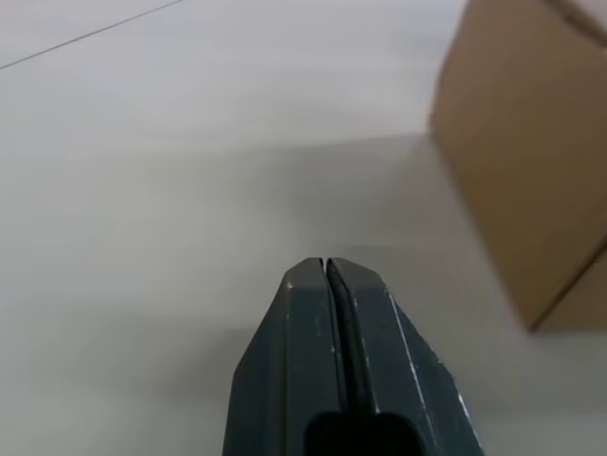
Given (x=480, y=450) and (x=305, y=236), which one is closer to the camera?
(x=480, y=450)

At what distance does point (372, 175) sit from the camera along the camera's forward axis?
0.455 ft

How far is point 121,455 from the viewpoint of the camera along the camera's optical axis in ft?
0.253

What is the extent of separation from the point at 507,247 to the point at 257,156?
7.4 cm

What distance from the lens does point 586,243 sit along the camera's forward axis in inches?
3.51

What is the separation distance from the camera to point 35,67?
169 mm

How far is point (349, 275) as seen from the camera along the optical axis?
8.3cm

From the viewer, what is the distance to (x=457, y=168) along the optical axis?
145mm

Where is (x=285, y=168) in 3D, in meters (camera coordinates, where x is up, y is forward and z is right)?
(0.017, 0.137, -0.005)

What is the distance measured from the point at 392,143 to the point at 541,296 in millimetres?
68

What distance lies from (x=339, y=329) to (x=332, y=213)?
0.061m

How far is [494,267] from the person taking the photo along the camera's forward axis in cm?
12.1

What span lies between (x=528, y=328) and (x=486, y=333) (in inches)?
0.43

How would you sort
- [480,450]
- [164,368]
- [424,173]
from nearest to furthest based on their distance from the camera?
[480,450]
[164,368]
[424,173]

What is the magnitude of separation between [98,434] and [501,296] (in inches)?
3.68

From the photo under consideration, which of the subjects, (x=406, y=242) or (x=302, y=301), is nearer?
(x=302, y=301)

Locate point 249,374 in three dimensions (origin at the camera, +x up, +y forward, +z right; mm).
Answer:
(-20, 62, -7)

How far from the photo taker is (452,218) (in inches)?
5.14

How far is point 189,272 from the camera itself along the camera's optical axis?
10.8 centimetres

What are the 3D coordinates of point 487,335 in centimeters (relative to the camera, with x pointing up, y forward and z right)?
(-2.4, 10.4, 4.1)

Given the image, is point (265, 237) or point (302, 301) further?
point (265, 237)

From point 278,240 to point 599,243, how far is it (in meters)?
0.069

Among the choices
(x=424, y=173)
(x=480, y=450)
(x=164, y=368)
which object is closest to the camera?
(x=480, y=450)
